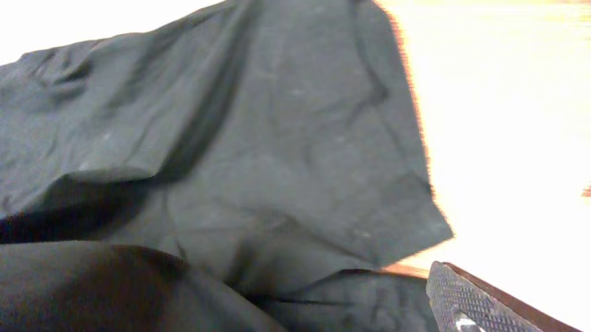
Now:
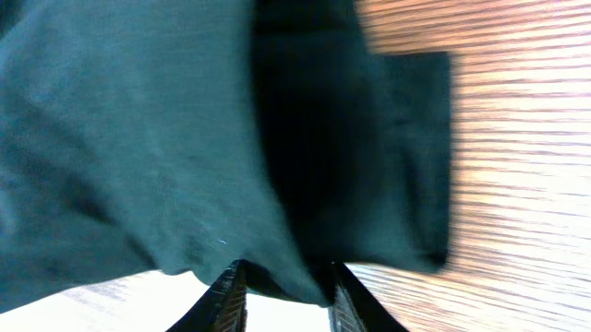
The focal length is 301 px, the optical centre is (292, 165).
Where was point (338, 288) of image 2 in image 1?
on the gripper
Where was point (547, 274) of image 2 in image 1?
out of view
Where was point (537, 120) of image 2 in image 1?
out of view
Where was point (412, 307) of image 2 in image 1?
out of view
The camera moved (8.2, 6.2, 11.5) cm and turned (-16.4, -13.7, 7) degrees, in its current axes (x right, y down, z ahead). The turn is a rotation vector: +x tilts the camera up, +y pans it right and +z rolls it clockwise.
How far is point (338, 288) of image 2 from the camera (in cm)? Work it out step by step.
In image 1: it moves with the camera, so can't triangulate
Depth by eye ≈ 7.8 cm
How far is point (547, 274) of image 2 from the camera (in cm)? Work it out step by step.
In image 1: out of view, so can't triangulate
Depth by eye ≈ 8.3 cm
